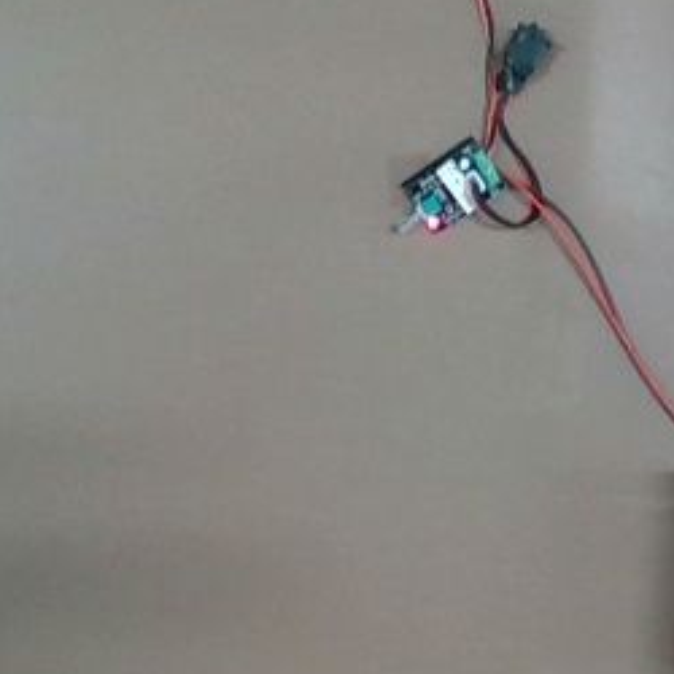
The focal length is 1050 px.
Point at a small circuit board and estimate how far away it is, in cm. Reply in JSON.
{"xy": [456, 179], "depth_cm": 58.8}
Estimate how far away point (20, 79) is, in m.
0.586
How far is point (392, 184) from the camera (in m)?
0.599
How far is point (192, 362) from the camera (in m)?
0.603
